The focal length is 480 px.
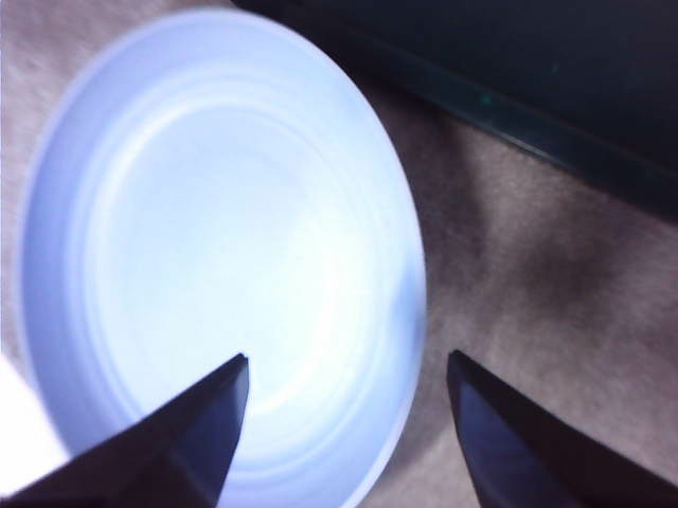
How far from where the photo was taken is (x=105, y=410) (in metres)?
0.211

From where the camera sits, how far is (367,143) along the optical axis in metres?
0.149

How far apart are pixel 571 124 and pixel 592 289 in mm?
47

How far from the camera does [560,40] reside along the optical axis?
138 millimetres

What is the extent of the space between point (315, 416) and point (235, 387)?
78mm

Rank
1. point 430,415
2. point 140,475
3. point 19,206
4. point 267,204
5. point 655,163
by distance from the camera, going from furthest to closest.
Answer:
1. point 19,206
2. point 267,204
3. point 430,415
4. point 655,163
5. point 140,475

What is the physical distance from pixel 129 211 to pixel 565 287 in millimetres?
182

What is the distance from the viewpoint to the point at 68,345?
0.218 meters

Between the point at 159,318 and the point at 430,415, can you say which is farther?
the point at 159,318

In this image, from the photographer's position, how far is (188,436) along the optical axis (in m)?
0.084

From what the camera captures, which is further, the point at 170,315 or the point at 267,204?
the point at 170,315

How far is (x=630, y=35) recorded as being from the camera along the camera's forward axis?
0.425 ft

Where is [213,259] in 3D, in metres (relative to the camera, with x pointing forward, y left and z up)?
(0.198, 0.056, -0.003)

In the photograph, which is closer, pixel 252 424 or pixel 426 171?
pixel 426 171

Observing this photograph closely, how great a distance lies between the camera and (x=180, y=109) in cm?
19.7

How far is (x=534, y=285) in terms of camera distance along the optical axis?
143 mm

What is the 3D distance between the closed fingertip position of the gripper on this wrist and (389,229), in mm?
51

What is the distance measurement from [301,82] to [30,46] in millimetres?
191

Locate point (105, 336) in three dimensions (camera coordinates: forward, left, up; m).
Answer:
(0.221, 0.111, -0.038)

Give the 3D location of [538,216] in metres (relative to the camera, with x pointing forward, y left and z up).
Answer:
(0.143, -0.057, 0.011)

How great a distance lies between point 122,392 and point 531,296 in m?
0.177

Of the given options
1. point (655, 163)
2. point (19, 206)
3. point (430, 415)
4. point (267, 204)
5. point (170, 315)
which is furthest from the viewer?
point (19, 206)

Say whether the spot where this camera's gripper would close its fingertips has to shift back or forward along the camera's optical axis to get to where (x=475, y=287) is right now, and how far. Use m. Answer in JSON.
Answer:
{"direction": "forward", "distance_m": 0.028}

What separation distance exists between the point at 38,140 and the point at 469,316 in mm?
240

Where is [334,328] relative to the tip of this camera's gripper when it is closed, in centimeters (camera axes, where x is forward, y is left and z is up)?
(5.0, 0.6, 0.2)

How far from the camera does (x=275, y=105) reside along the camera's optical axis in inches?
6.95

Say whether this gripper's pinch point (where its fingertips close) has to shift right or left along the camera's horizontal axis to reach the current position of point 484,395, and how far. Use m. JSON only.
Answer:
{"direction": "right", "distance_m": 0.026}
